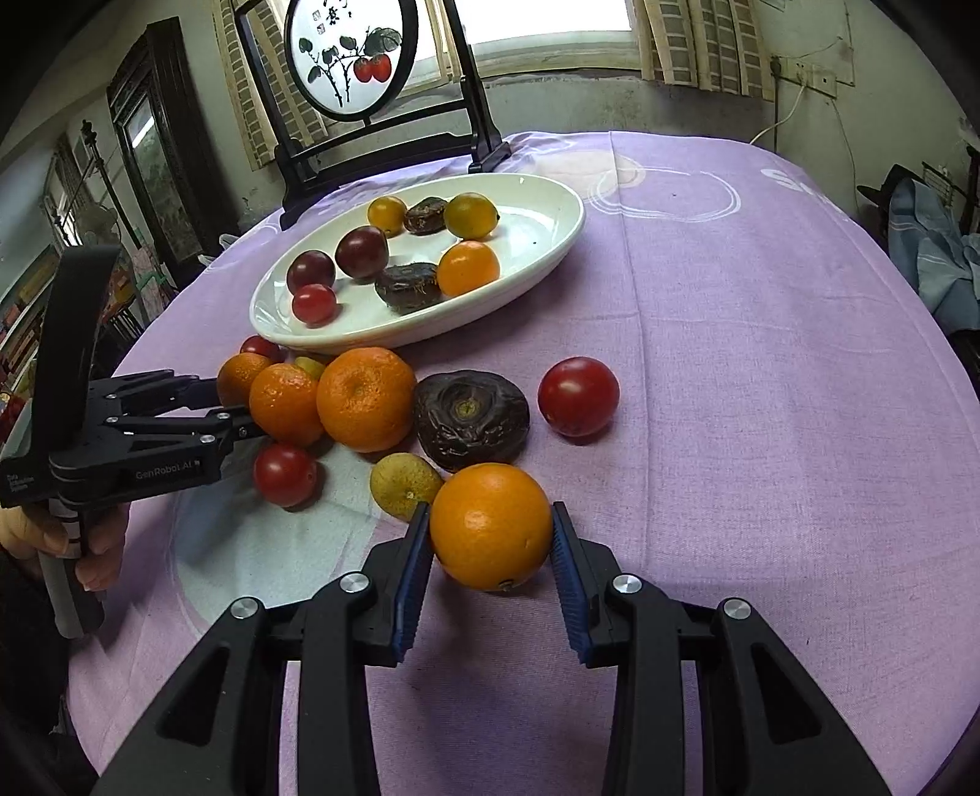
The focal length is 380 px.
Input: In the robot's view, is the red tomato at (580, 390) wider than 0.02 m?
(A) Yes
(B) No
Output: A
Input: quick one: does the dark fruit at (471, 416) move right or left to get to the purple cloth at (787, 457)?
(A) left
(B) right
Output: B
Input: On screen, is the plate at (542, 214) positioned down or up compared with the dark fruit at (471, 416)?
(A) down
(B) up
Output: B
